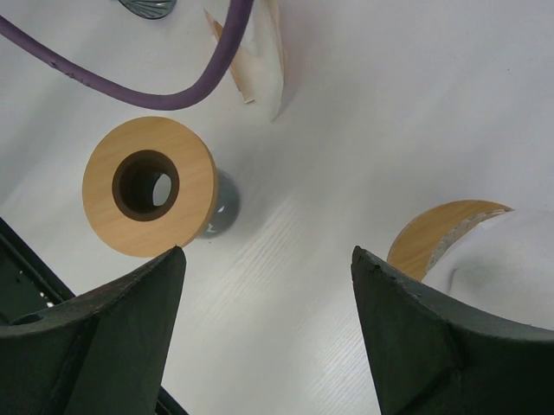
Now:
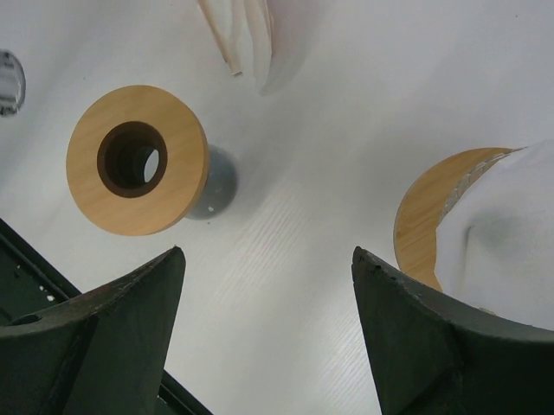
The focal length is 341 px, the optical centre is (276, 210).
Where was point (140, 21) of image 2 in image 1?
[156, 44]
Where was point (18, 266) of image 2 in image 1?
[21, 272]
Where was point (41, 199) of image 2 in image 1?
[48, 207]
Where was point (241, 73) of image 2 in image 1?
[254, 101]
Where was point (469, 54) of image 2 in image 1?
[465, 99]
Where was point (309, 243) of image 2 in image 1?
[305, 267]
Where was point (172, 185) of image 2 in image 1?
[182, 212]
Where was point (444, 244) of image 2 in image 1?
hidden
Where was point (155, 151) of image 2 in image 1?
[167, 178]
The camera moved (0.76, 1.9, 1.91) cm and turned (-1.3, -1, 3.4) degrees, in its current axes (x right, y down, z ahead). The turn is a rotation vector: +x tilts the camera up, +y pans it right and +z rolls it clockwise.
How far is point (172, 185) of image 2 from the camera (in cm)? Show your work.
In image 1: (182, 212)
Lens distortion: small
Without the rotation = (182, 212) rotated by (1.3, 1, -3.4) degrees = (188, 210)
Shift in y = 210 - 185 = 25 px
Pixels from centre = 210 - 210 = 0 px
Depth = (focal length · move down - pixels from centre · move ahead) / shift = (341 · 1.9 - 0 · 1.91) / 25 = (647.9 - 0) / 25 = 647.9 / 25 = 25.9 cm
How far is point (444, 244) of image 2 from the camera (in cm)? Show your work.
In image 1: hidden, so can't triangulate
Depth by eye ≈ 15.3 cm
